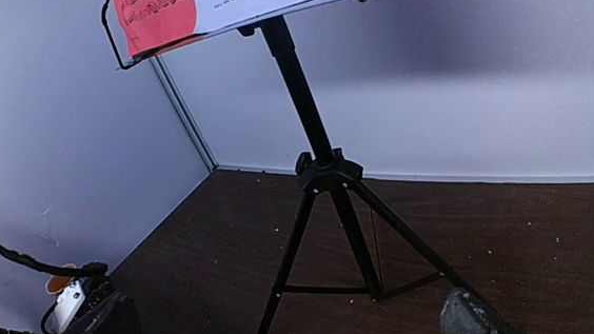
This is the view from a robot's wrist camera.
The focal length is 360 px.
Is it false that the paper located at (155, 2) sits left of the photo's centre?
No.
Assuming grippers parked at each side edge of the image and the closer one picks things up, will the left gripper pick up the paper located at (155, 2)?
Yes.
